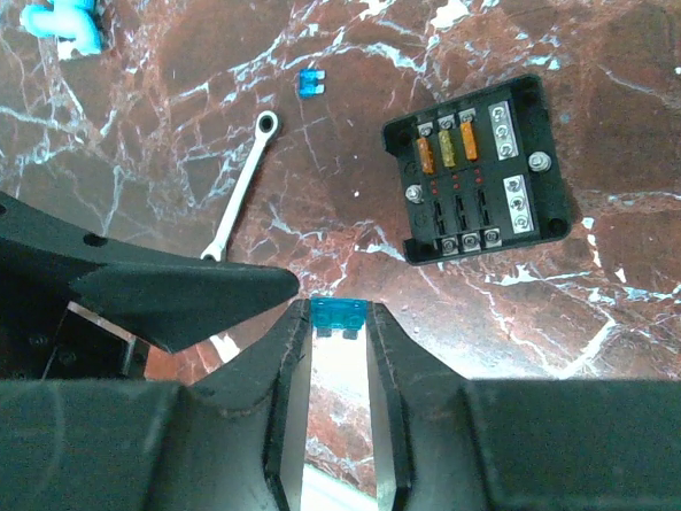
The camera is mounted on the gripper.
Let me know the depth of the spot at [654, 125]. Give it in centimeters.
It's about 22.3 cm away.
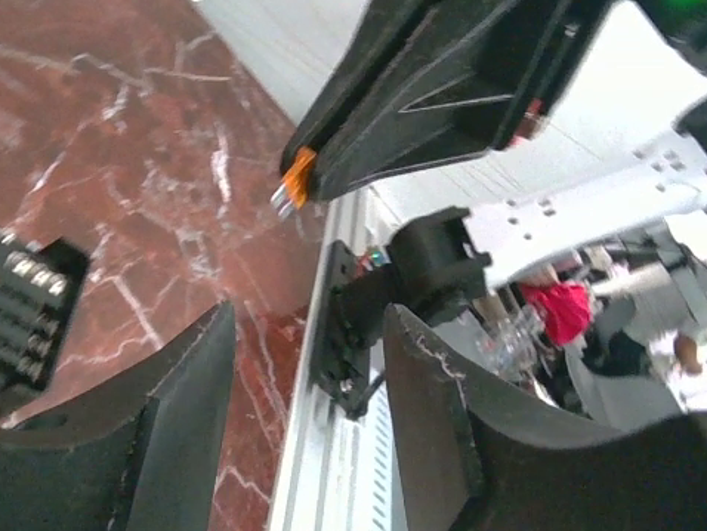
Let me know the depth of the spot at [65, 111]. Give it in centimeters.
It's about 37.6 cm away.
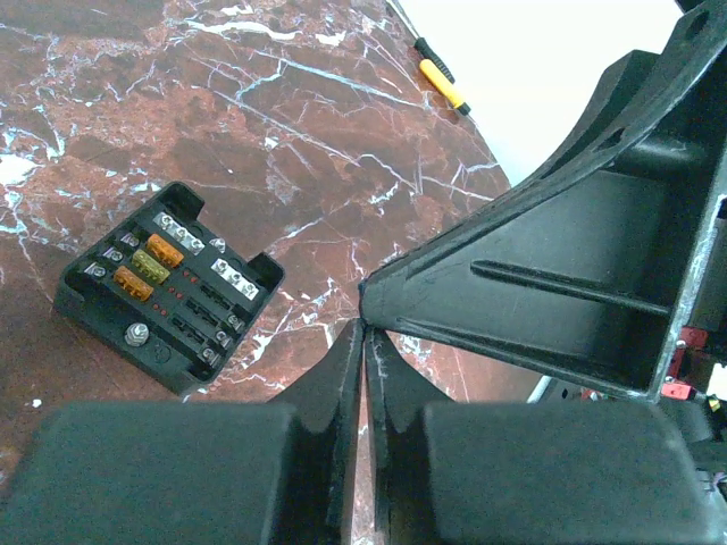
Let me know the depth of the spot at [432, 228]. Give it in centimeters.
It's about 43.9 cm away.
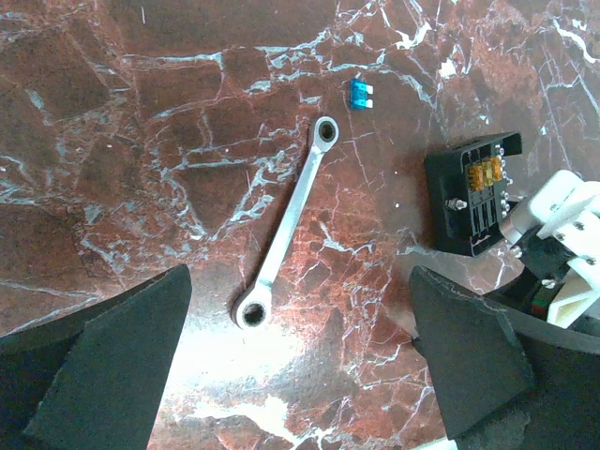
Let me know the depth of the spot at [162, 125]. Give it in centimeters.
It's about 18.2 cm away.
